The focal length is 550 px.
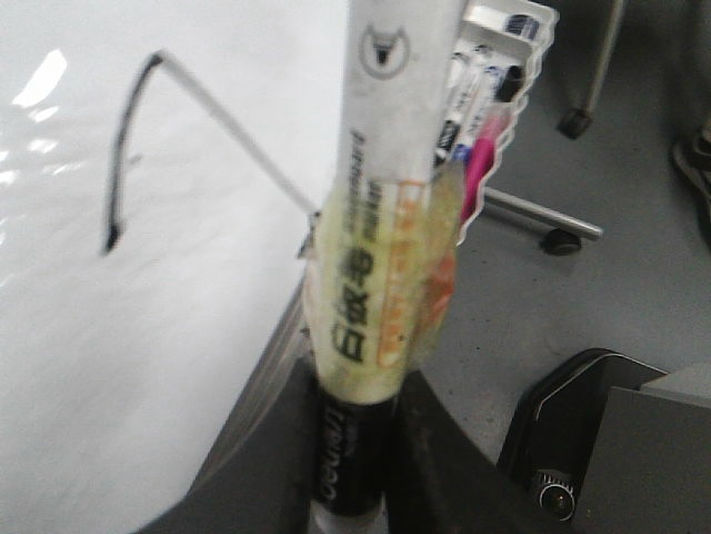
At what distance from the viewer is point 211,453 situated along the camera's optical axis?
0.724 feet

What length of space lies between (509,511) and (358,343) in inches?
1.32

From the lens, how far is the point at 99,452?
19.0cm

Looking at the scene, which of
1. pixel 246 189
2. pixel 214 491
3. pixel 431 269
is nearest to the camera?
pixel 214 491

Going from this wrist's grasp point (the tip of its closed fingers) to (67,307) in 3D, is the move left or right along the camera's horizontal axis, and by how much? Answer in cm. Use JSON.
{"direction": "left", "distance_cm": 9.4}

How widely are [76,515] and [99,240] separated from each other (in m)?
0.093

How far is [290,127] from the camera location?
0.231 m

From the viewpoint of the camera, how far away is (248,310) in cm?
22.6

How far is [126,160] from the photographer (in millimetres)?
189

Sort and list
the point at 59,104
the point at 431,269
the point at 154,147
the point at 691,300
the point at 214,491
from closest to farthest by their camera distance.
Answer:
the point at 214,491, the point at 431,269, the point at 59,104, the point at 154,147, the point at 691,300

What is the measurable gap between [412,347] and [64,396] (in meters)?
0.138

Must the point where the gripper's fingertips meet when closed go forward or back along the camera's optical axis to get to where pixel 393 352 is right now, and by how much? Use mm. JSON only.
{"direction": "back", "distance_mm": 25}

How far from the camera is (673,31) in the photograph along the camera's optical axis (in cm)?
126.1

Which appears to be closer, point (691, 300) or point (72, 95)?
point (72, 95)

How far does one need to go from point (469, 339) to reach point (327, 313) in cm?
100.7

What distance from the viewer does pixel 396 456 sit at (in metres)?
0.093

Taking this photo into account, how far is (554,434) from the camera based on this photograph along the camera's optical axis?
86.2 centimetres

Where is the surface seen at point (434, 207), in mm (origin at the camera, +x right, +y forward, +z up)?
(13, 88, 6)

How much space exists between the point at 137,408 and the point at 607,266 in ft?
3.468

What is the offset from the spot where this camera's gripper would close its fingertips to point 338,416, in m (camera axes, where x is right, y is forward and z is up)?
(-0.003, -0.020, 0.003)

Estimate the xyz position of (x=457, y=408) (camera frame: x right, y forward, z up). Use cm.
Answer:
(18.6, 101.5, -30.2)

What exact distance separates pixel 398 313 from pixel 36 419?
0.147 m

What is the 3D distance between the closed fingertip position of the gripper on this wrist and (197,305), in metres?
0.113

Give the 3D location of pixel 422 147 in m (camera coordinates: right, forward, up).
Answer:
(0.009, 0.077, 0.014)

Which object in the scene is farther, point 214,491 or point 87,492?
point 87,492

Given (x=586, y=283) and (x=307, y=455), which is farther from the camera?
(x=586, y=283)

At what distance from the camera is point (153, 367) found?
201mm
